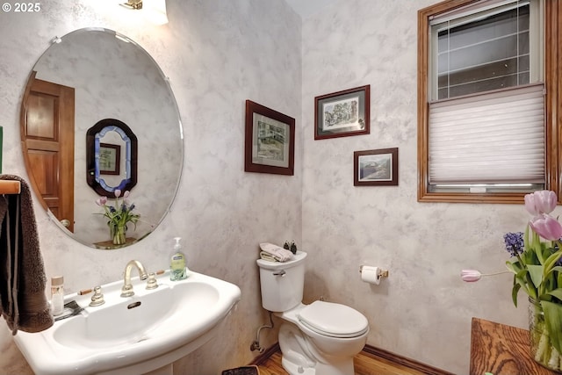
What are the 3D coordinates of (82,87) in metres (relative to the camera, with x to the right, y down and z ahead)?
(-0.78, -0.40, 1.03)

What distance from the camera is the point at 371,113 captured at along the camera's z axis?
1.96m

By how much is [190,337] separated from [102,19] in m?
1.26

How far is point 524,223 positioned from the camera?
1.47 metres

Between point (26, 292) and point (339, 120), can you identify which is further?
point (339, 120)

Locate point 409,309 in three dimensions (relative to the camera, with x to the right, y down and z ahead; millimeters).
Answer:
(896, 850, 1811)

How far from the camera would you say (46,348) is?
2.28 feet

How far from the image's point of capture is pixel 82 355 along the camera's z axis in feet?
2.20

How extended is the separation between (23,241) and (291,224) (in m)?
1.70

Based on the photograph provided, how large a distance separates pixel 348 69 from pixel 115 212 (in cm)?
188

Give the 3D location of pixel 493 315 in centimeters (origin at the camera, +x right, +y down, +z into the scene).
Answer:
(126, 76, 155)

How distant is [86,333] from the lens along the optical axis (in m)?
0.90

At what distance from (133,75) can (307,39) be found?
5.33ft

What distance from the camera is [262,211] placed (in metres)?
1.87

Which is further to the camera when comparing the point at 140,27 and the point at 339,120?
the point at 339,120

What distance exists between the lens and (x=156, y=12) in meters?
1.16

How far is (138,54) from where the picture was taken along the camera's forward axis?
1.18 m

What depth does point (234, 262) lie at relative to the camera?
1.65m

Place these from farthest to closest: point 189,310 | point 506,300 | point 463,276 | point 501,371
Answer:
1. point 506,300
2. point 189,310
3. point 463,276
4. point 501,371

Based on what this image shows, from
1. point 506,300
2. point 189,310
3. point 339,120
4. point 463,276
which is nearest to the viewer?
point 463,276

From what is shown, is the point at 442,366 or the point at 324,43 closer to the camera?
the point at 442,366

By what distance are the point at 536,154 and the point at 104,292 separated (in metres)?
2.30

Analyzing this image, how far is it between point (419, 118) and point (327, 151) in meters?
0.70
